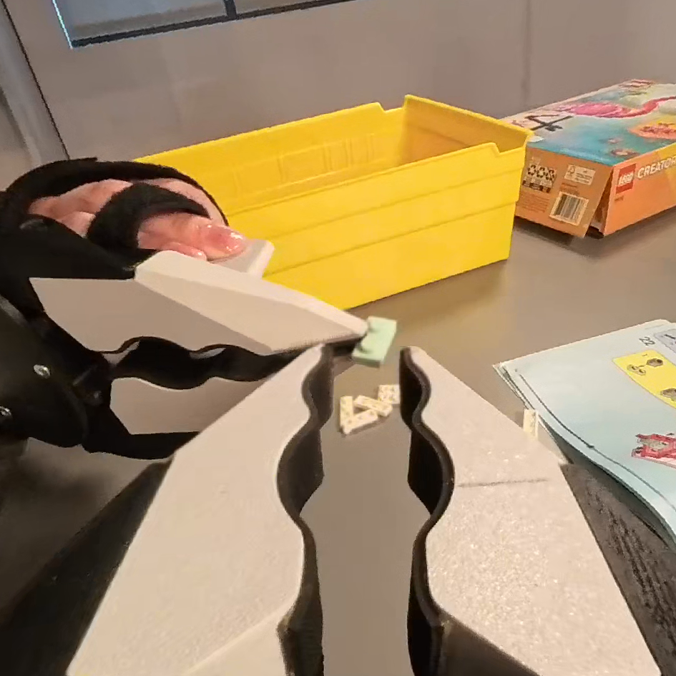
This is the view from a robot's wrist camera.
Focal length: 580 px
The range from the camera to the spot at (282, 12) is 2795 millimeters.
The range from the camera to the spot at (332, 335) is 157 millimeters.
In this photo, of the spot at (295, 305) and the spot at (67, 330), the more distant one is the spot at (67, 330).
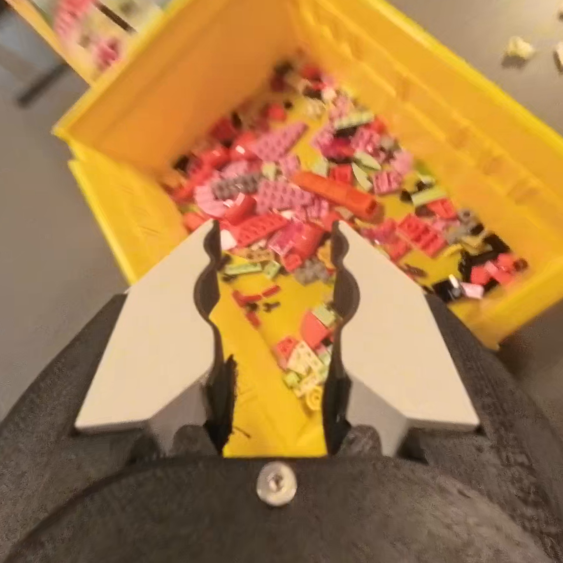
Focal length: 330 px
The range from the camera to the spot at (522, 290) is 180 millimeters.
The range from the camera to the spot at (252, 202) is 279 millimeters.
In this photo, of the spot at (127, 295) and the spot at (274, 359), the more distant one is the spot at (274, 359).
